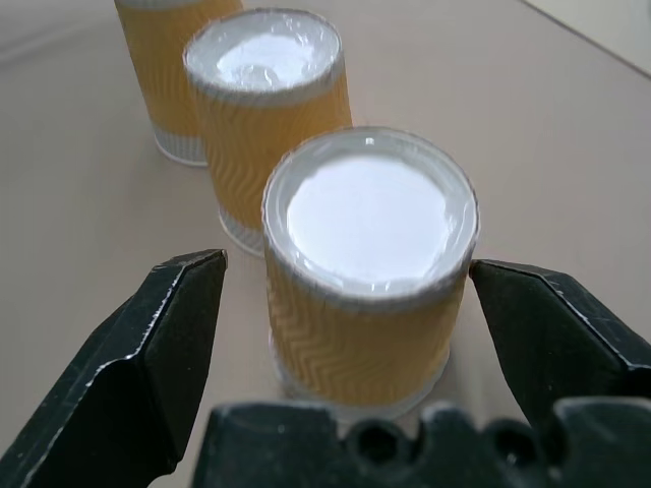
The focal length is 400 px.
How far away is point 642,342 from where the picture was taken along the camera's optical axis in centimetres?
6.2

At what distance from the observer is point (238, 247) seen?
19.3cm

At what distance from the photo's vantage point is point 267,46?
15.0 cm

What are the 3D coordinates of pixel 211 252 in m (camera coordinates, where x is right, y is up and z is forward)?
(-0.026, -0.002, 0.095)

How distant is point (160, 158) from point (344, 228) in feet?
0.56

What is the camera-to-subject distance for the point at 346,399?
0.399 ft

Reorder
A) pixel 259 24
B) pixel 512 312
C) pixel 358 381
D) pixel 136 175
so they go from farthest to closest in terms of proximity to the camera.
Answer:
pixel 136 175
pixel 259 24
pixel 358 381
pixel 512 312

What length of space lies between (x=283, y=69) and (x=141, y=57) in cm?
8.9

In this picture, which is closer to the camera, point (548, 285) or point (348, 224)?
point (548, 285)

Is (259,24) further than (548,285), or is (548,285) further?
(259,24)

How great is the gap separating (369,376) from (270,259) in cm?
4.3

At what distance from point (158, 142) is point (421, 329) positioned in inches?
7.67

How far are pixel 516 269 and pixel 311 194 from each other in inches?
2.11

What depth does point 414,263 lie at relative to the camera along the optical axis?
95 mm

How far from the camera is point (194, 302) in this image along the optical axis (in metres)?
0.08

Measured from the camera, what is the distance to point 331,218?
0.342ft

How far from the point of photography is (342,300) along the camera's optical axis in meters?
0.09

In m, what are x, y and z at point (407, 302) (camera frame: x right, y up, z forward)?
(0.020, -0.014, 0.092)

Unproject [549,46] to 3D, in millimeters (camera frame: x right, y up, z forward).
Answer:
(168, 144, 291)

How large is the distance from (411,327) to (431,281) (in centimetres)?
1.5

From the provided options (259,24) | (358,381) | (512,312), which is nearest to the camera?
(512,312)

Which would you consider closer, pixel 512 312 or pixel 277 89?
pixel 512 312

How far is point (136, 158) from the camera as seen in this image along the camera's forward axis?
23.5 cm
